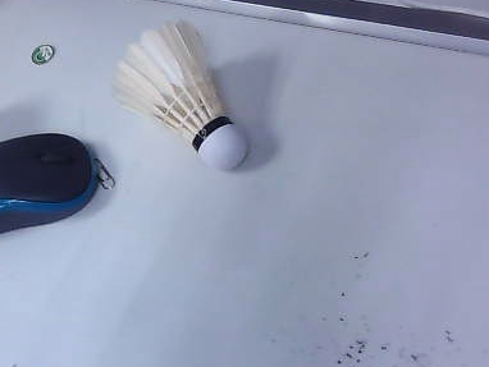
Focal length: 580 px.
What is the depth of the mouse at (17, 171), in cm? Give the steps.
True size: about 5.4 cm
Edges: (11, 140), (30, 225)
Size in pixels = sqrt((30 - 11)^2 + (225 - 140)^2) = 87 px
Distance from the camera = focal length * true size / size in pixels = 580 * 5.4 / 87 = 36.0 cm
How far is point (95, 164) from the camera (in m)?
0.357
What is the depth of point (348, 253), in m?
0.292
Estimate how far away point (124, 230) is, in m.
0.337
